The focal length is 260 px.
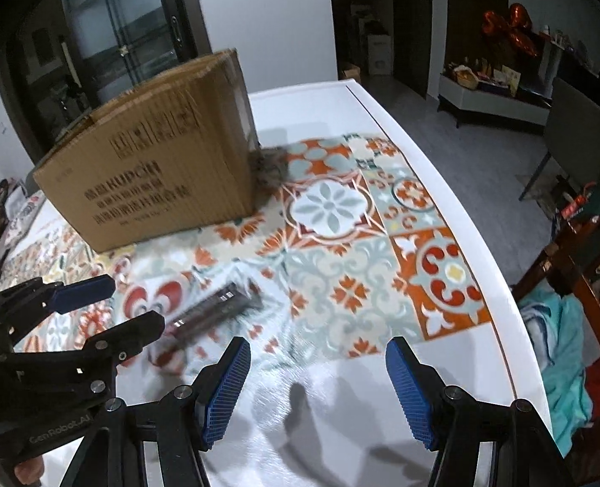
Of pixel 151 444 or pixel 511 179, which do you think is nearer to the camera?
pixel 151 444

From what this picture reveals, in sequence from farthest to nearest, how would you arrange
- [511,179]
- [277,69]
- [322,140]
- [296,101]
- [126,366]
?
[511,179]
[277,69]
[296,101]
[322,140]
[126,366]

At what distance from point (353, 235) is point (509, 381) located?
0.586 feet

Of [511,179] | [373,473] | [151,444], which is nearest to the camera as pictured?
[373,473]

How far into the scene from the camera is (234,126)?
0.681 ft

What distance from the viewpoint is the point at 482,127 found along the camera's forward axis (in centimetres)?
172.2

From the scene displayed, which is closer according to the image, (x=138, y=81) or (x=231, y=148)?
(x=231, y=148)

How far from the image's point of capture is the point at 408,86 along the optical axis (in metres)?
2.436

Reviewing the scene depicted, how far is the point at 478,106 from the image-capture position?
152.5cm

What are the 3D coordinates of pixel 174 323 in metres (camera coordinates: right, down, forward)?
(-0.098, 0.058, 0.177)

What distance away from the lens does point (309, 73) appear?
112.2 cm

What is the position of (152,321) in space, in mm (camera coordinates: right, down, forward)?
(-85, 42, 126)

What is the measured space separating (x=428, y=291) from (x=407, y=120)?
2.100 metres

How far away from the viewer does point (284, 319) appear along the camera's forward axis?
0.607 feet

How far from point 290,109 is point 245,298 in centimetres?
37.5

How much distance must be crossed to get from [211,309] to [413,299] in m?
0.152

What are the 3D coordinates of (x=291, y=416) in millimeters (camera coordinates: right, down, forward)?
(-7, 110, 140)

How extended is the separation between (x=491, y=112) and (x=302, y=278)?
237.3 cm

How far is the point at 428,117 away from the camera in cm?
185.2

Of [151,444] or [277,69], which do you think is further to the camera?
[277,69]

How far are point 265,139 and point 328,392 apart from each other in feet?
1.107

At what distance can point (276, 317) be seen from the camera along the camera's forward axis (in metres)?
0.187

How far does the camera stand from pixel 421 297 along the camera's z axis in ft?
0.582
